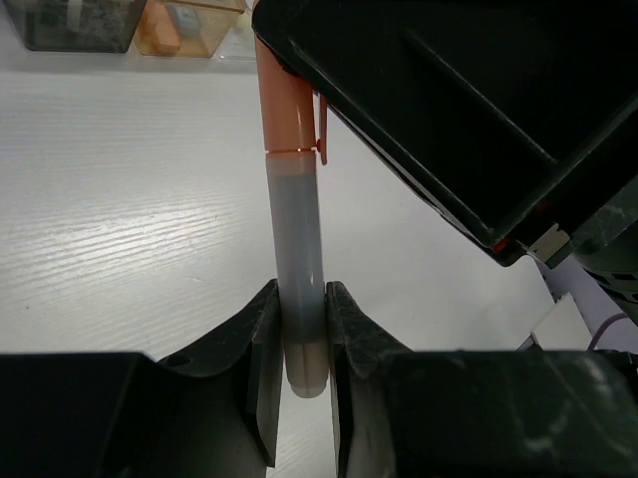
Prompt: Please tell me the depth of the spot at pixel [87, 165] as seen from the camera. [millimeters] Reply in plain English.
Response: The spot at pixel [87, 165] appears at a camera distance of 271 millimeters.

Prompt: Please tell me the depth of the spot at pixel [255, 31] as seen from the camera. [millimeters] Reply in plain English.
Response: The spot at pixel [255, 31] appears at a camera distance of 94 millimeters.

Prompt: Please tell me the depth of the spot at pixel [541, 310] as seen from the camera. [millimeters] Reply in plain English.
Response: The spot at pixel [541, 310] appears at a camera distance of 614 millimeters.

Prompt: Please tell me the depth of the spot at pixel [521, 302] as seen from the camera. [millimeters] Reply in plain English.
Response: The spot at pixel [521, 302] appears at a camera distance of 581 millimeters.

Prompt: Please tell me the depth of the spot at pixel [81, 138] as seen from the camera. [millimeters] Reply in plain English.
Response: The spot at pixel [81, 138] appears at a camera distance of 276 millimeters.

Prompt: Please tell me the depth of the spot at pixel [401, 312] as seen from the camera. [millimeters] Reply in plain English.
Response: The spot at pixel [401, 312] appears at a camera distance of 413 millimeters.

